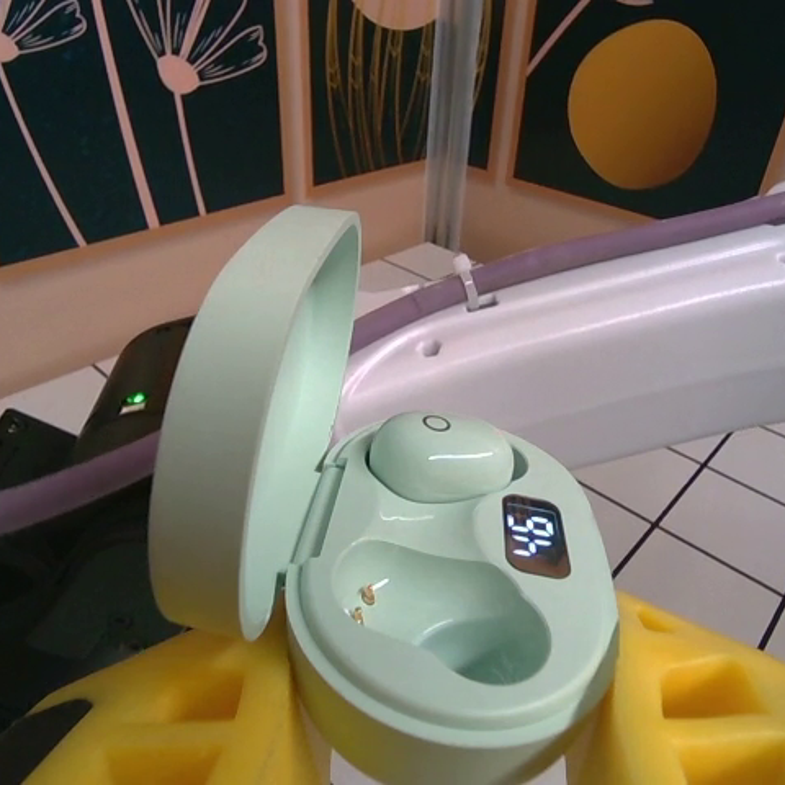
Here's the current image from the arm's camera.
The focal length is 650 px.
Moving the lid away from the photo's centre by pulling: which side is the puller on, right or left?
left
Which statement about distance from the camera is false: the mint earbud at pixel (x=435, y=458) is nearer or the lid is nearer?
the mint earbud is nearer
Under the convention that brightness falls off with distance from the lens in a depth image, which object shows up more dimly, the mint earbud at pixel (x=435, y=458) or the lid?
the mint earbud
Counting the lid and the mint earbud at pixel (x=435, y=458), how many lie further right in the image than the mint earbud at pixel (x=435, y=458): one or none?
none
